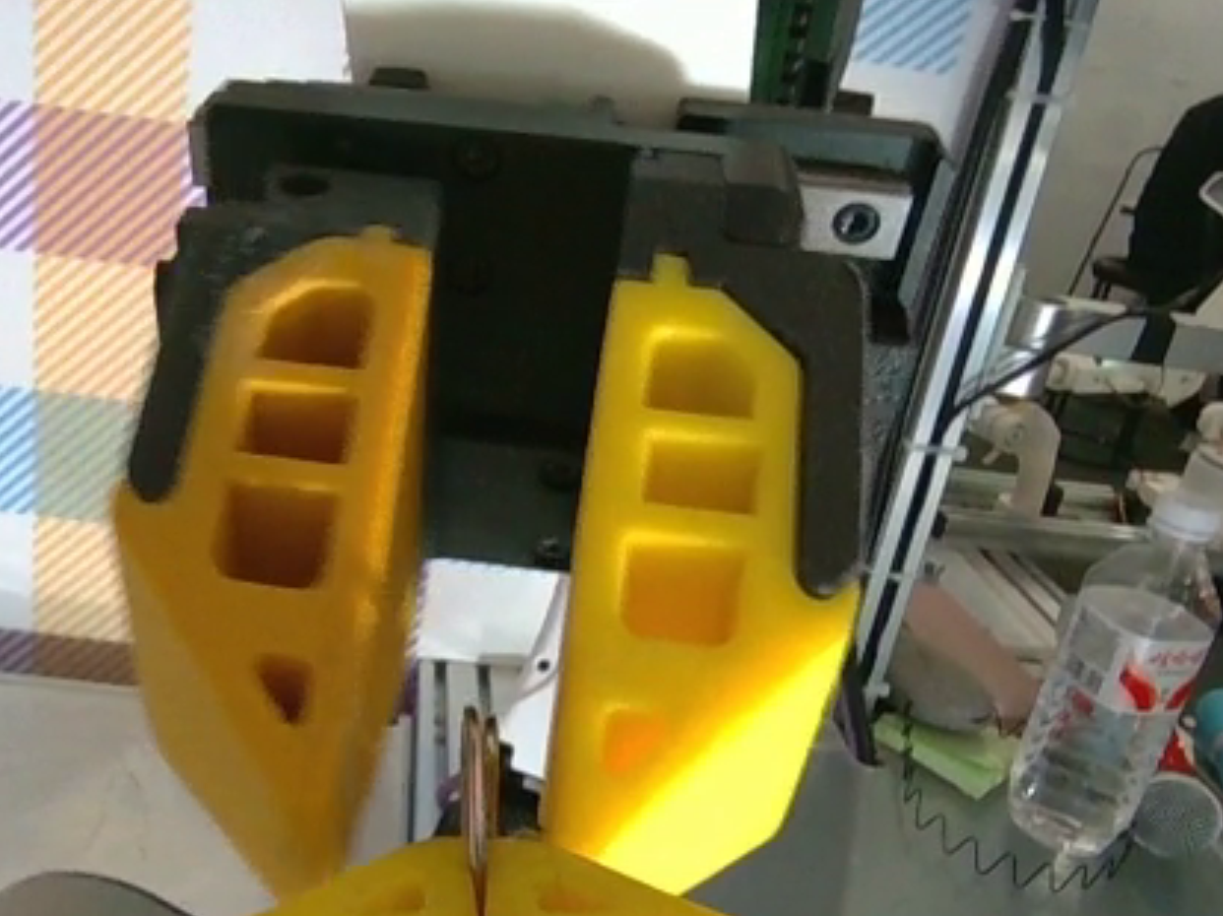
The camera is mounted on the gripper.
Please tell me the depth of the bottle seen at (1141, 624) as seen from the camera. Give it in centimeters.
64.7 cm
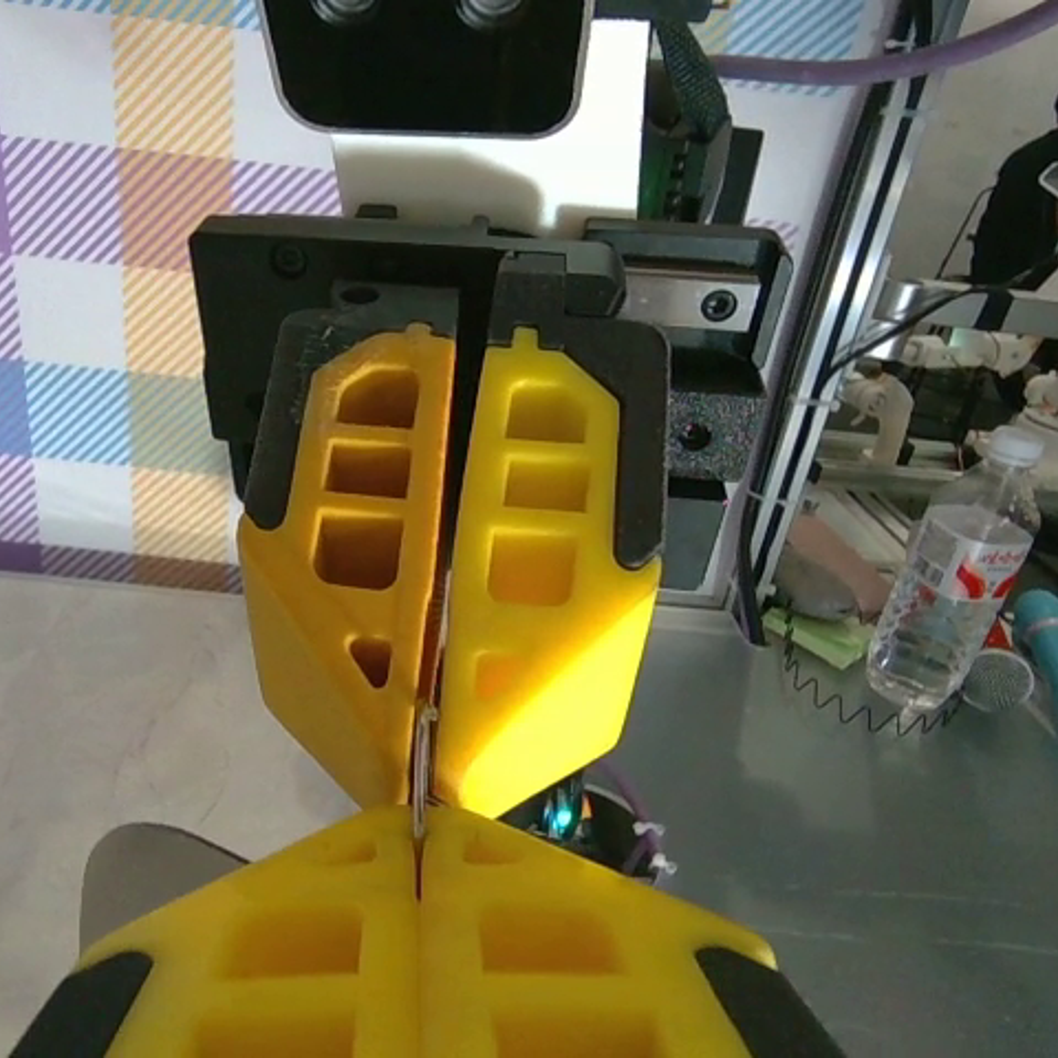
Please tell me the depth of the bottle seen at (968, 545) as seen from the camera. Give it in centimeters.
62.1 cm
